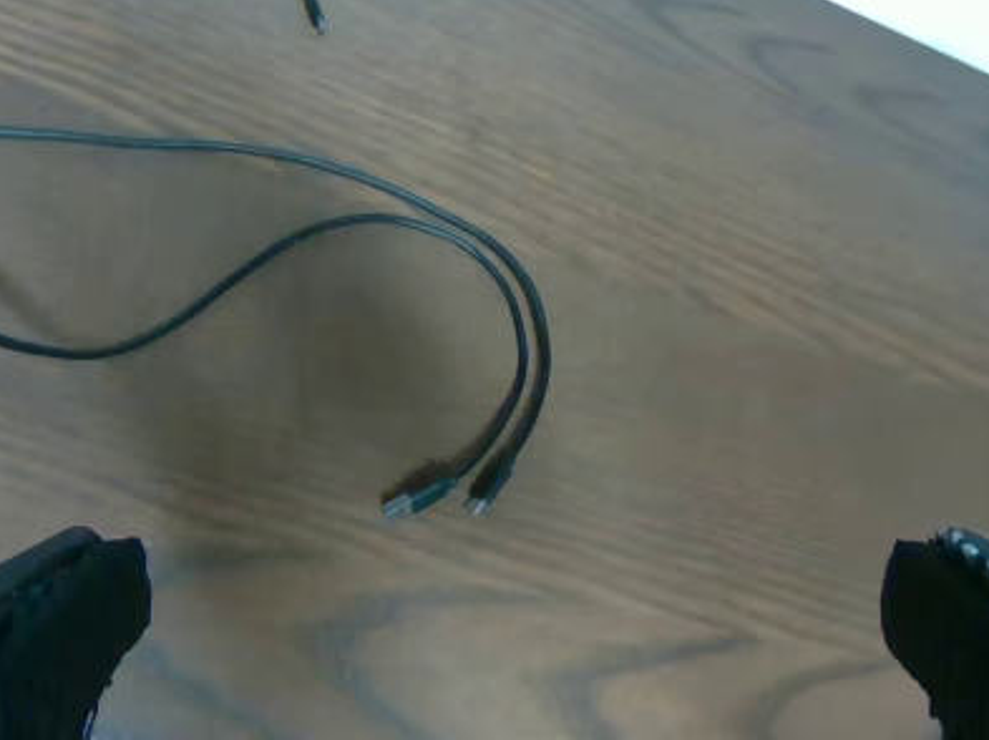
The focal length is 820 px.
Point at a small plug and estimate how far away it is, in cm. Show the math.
Position in the image: (429, 484)
Edge pixels: (386, 512), (451, 469)
Apparent size = sqrt((451 - 386)**2 + (512 - 469)**2) = 78 px
Physical size ~ 3.6 cm
Depth = focal length * physical size / apparent size = 820 * 3.6 / 78 = 37.8 cm
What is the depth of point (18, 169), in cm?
37.5
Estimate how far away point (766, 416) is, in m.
0.471
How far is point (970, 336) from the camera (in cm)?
57.1
